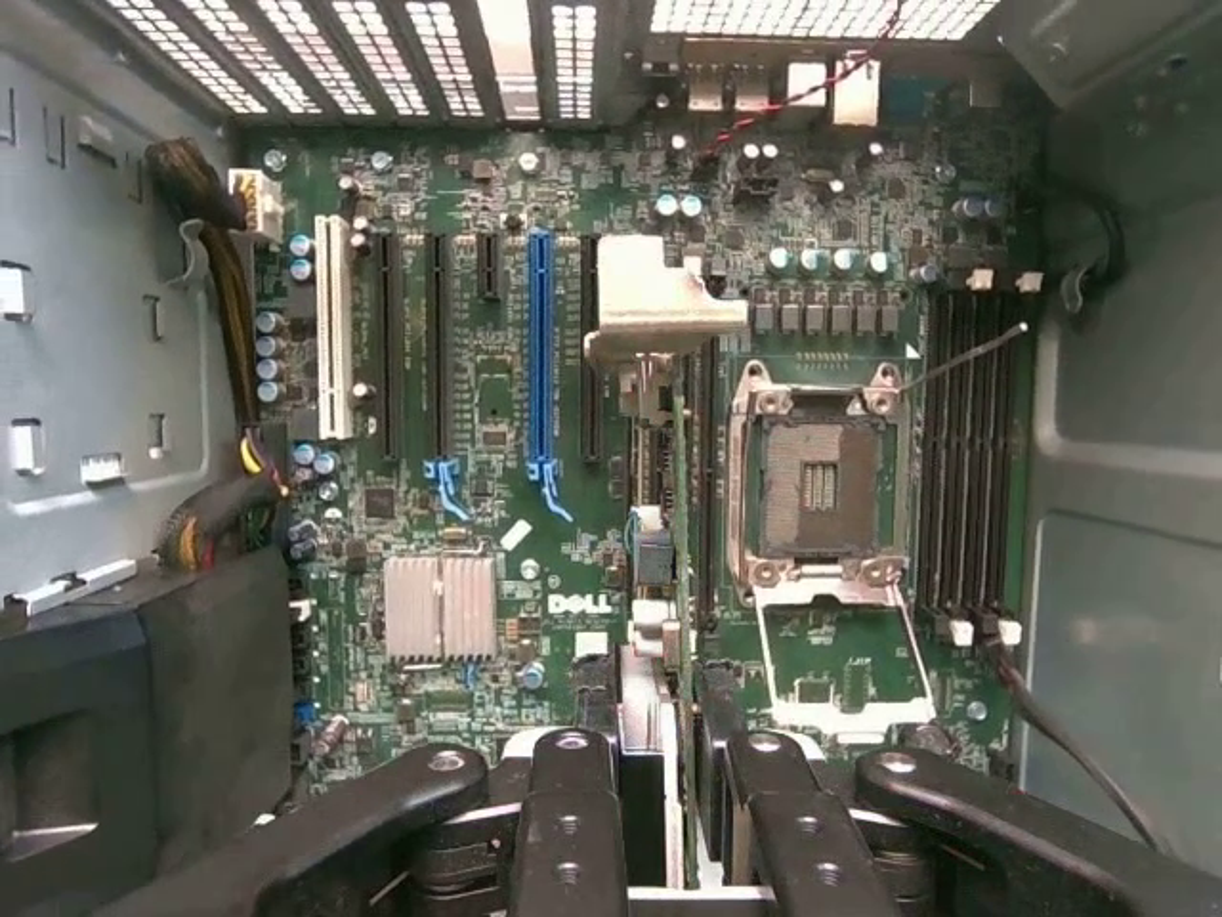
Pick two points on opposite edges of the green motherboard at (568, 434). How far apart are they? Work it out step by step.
Actual size ≈ 30.5 cm
Opposite edges: (293, 443), (1026, 421)
Size in the image = √((1026 - 293)² + (443 - 421)²) = 733 px
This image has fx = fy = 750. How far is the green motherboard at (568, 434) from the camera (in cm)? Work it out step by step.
Distance = focal length · actual size / size in the image = 750 · 30.5 / 733 = 31.2 cm
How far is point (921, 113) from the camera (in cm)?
30.4
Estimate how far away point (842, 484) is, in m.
0.314
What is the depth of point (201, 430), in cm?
27.4
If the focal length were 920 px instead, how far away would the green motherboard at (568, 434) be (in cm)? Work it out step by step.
Distance = focal length · actual size / size in the image = 920 · 30.5 / 733 = 38.3 cm
